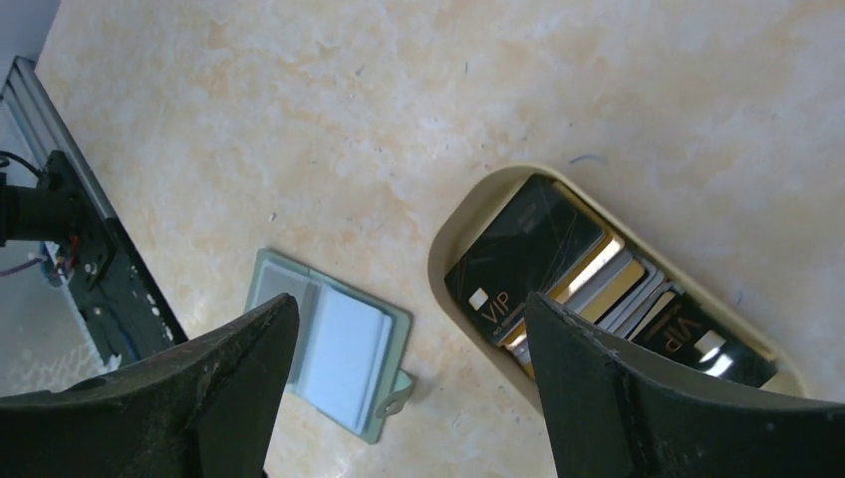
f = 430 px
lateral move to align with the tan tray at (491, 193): Right: 4.4 centimetres.
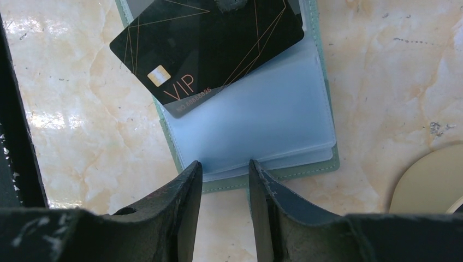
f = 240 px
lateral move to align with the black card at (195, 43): Left: 1.4 centimetres.
